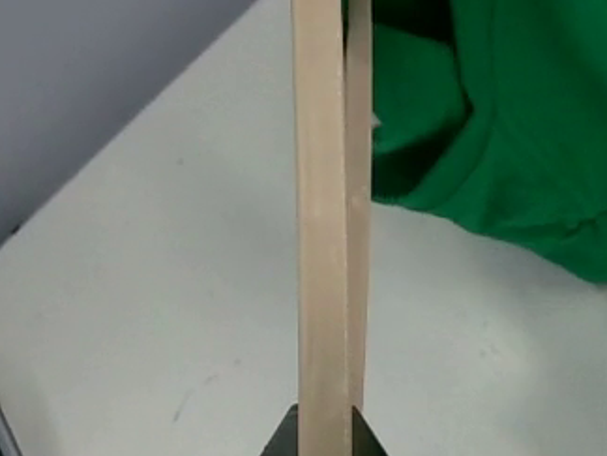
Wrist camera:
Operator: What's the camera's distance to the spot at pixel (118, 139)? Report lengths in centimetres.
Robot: The camera is 65.5 centimetres from the spot at pixel (118, 139).
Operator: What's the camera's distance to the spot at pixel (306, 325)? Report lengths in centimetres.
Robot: The camera is 9.5 centimetres from the spot at pixel (306, 325).
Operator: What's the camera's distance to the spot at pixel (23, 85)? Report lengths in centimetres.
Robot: The camera is 64.3 centimetres from the spot at pixel (23, 85).
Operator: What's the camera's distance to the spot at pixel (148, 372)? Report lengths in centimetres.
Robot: The camera is 51.9 centimetres from the spot at pixel (148, 372).
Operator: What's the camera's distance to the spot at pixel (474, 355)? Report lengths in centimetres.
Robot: The camera is 42.2 centimetres from the spot at pixel (474, 355).
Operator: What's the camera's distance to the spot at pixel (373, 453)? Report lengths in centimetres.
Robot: The camera is 11.7 centimetres from the spot at pixel (373, 453).
